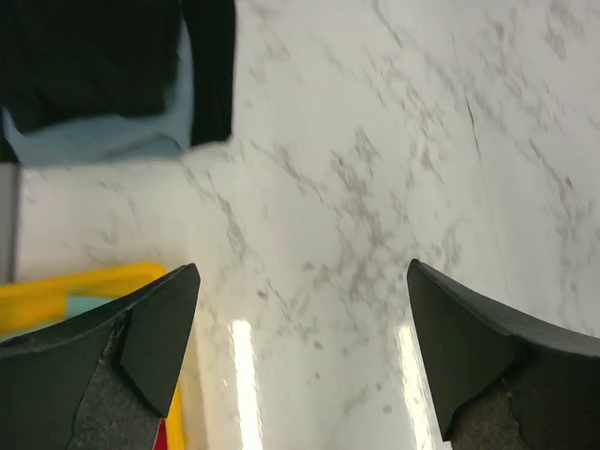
(1) pixel <560, 151> further than 20 centimetres from cam
(Y/N)
Solution: Y
(2) pixel <497, 73> further than 100 centimetres from cam
(Y/N)
Solution: N
(3) pixel <44, 98> further than 20 centimetres from cam
(Y/N)
Solution: Y
(4) pixel <203, 416> further than 20 centimetres from cam
(Y/N)
Solution: Y
